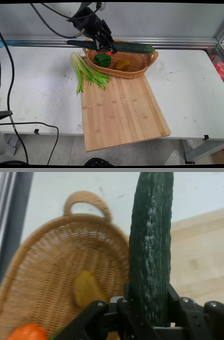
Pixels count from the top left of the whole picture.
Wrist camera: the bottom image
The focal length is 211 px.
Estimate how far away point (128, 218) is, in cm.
50.1
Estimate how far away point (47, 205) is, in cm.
57.0
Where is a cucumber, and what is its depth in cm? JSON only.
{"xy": [151, 252], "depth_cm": 14.8}
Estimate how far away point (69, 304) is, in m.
0.444
